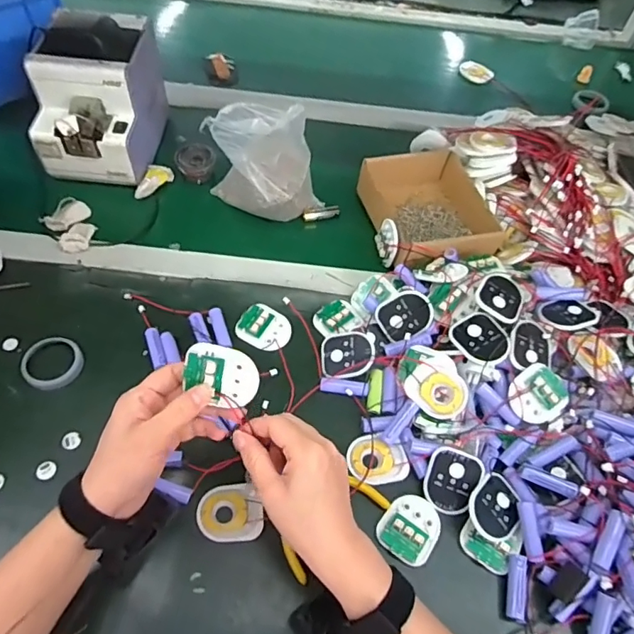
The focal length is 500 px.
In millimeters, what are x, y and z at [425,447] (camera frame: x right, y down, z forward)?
(104, 125, 482)

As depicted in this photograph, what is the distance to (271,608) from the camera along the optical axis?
409 millimetres

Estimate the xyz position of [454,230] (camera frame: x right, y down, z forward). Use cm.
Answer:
(18.0, -11.3, 67.4)

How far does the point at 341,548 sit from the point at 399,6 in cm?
101.3

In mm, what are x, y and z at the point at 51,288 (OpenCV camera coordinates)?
(-302, -32, 566)

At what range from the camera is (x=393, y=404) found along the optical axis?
1.674ft

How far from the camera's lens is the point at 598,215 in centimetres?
61.7

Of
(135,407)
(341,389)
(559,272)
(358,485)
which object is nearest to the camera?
(135,407)

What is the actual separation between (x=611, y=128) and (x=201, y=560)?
0.852m

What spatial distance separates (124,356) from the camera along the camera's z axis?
1.718 ft

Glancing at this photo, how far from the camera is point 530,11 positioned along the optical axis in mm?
1050

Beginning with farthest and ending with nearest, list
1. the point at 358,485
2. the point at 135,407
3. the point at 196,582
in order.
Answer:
1. the point at 358,485
2. the point at 196,582
3. the point at 135,407

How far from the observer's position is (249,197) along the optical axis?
24.08 inches

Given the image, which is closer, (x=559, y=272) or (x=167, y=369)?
(x=167, y=369)

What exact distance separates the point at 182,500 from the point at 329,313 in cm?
25.1

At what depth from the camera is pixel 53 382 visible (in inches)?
19.74

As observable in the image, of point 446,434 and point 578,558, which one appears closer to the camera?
point 578,558

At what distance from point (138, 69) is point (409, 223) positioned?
15.35 inches

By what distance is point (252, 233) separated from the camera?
0.666 metres

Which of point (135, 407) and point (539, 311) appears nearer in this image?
point (135, 407)

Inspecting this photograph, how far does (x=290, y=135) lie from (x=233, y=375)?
30.0 cm

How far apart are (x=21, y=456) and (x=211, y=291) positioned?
251 mm

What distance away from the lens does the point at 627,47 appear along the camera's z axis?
975 millimetres
